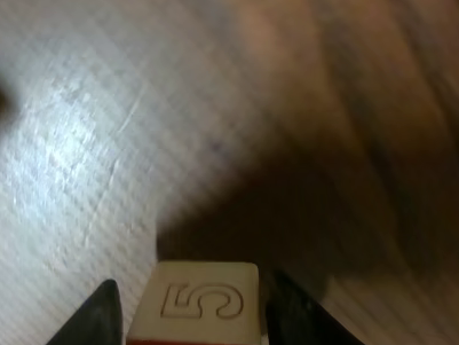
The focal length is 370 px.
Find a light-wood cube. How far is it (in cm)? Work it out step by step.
Pixel: (194, 337)
Edge pixels: (134, 319), (259, 319)
Size in pixels = 259 - 134 = 125 px
Real size ≈ 2.6 cm
Depth = focal length × real size / size in pixels = 370 × 2.6 / 125 = 7.7 cm
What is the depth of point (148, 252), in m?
0.109
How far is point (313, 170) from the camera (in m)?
0.093
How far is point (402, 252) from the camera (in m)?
0.097
